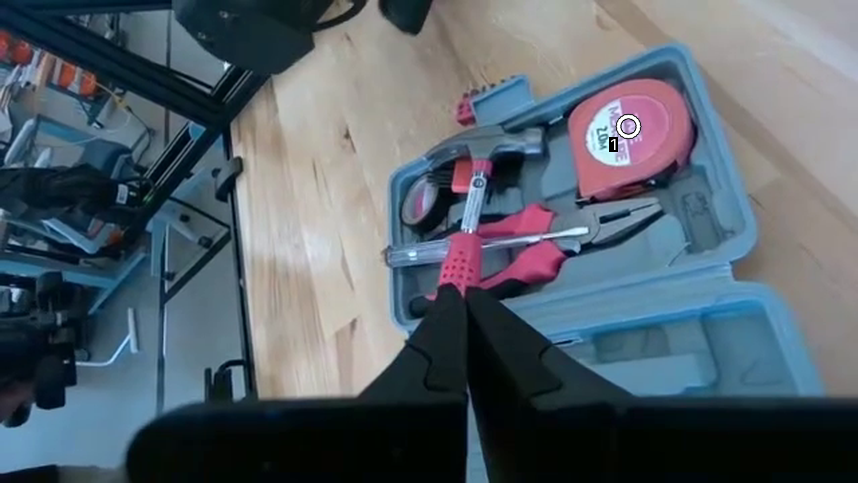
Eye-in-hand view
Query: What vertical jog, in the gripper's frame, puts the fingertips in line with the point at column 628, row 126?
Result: up: 3 cm
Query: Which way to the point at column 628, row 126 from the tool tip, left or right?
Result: right
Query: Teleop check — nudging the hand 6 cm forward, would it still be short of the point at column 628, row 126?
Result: yep
